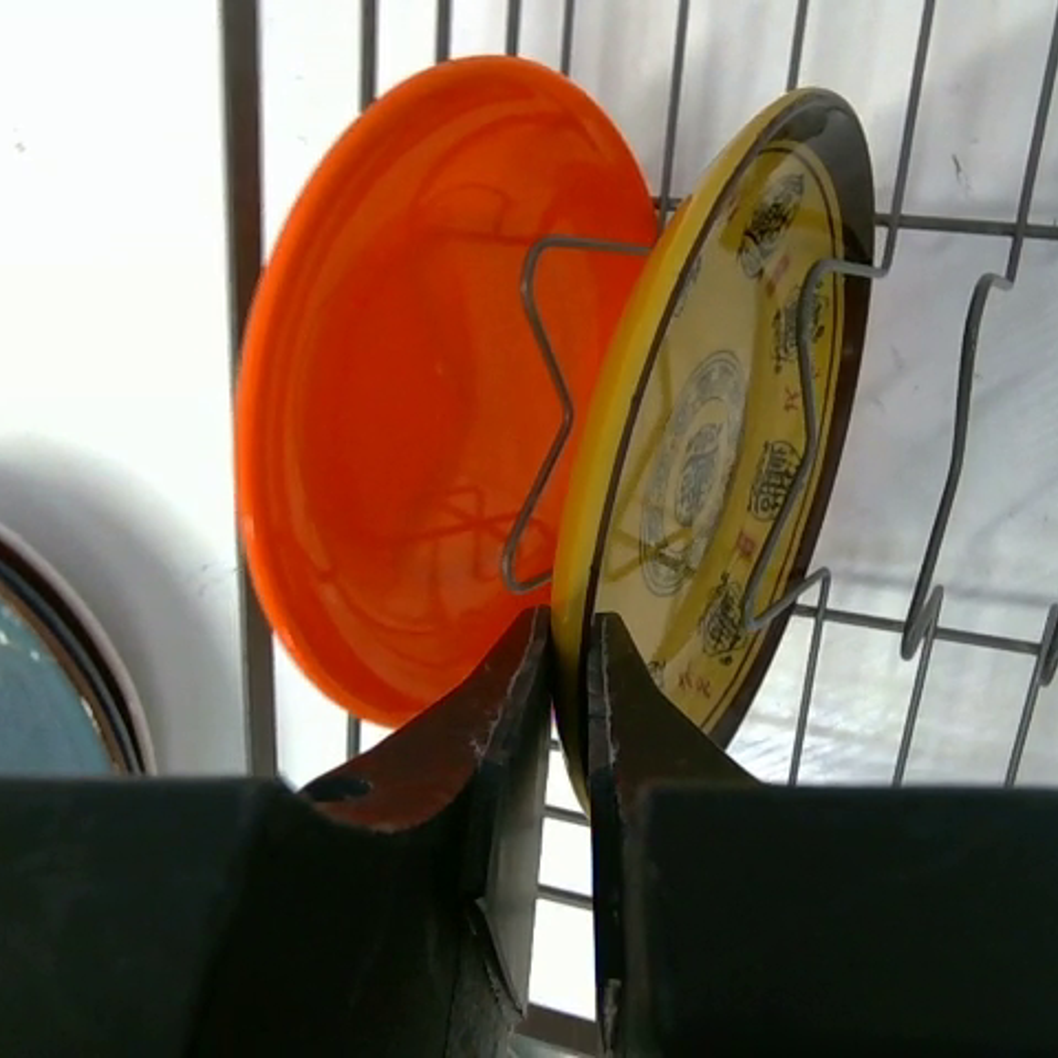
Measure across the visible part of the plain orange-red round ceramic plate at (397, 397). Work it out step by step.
True span ≈ 13.0 cm
Edge pixels: (328, 696), (515, 60)
Span in pixels = √((515 - 328)² + (696 - 60)²) = 663 px
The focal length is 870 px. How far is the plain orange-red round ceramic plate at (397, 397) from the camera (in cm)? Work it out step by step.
Depth = focal length · true span / span in pixels = 870 · 13.0 / 663 = 17.1 cm
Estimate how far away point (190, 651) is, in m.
0.335
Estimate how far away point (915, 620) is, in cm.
26.0
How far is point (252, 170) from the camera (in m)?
0.279
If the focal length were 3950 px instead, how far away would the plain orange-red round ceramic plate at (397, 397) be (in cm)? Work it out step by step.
Depth = focal length · true span / span in pixels = 3950 · 13.0 / 663 = 77.5 cm
